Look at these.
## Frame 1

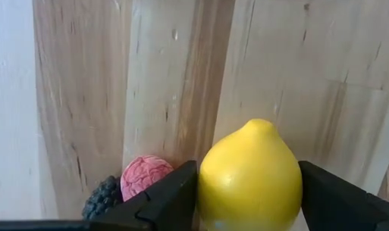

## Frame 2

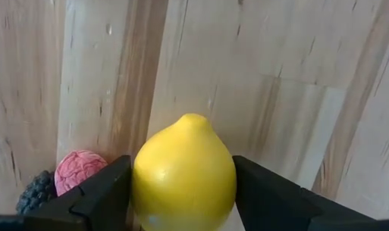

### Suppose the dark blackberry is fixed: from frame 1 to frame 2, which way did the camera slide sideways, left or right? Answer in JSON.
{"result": "right"}

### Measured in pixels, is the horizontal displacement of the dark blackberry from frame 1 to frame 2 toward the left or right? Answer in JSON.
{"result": "left"}

